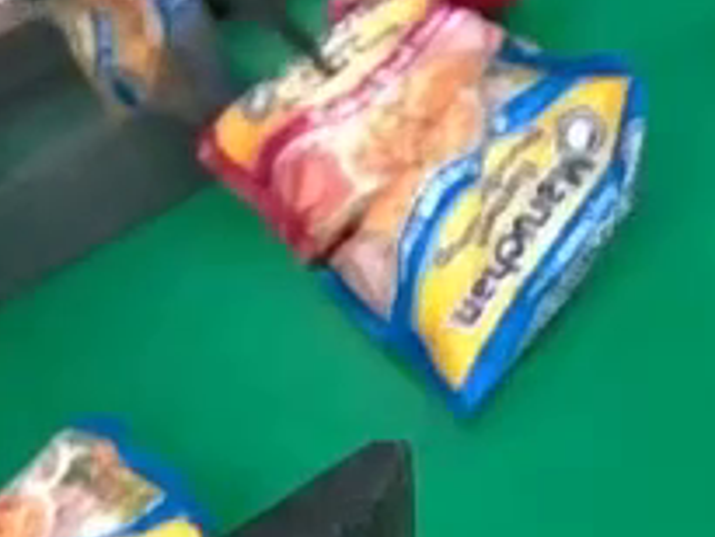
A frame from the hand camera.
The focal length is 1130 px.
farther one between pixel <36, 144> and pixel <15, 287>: pixel <36, 144>
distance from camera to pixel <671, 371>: 0.384 m
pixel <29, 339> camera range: 0.574 m
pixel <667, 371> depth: 0.385 m
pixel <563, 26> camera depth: 0.563 m
